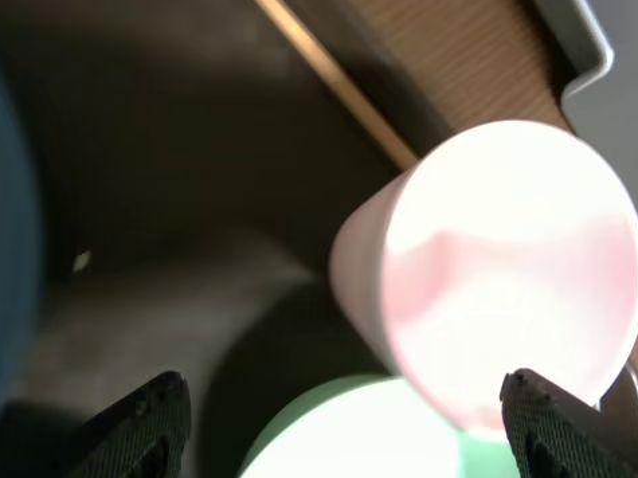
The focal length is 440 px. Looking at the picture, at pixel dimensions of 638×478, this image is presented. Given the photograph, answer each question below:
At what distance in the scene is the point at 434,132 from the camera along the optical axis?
0.190m

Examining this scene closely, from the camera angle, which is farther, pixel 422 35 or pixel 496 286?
pixel 422 35

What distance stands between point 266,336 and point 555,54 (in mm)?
191

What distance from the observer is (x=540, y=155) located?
0.350ft

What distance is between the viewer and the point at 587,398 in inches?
4.00

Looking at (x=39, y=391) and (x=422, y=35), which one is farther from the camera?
(x=422, y=35)

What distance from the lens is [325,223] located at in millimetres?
181

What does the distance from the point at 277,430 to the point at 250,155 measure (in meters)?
0.107

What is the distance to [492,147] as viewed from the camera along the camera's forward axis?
0.105 metres

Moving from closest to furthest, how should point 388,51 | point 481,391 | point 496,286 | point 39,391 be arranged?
point 481,391 < point 496,286 < point 39,391 < point 388,51

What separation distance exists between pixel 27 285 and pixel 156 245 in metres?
0.046

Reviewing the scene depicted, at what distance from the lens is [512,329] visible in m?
0.121

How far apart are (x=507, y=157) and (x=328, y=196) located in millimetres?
85

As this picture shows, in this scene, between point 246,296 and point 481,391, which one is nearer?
point 481,391

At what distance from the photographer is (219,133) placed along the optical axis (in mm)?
173

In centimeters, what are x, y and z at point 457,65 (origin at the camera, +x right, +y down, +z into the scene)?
(6.3, -7.9, 19.6)

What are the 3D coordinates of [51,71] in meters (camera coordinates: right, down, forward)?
(-0.096, -0.060, 0.161)

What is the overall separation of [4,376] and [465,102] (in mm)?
195

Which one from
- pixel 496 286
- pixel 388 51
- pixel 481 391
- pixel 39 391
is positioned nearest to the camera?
pixel 481 391

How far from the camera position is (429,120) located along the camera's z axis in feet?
0.624

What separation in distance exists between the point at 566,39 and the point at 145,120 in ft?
0.609

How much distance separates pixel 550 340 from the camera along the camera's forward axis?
11.5cm

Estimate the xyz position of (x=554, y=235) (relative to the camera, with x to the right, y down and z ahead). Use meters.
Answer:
(0.066, -0.001, 0.118)
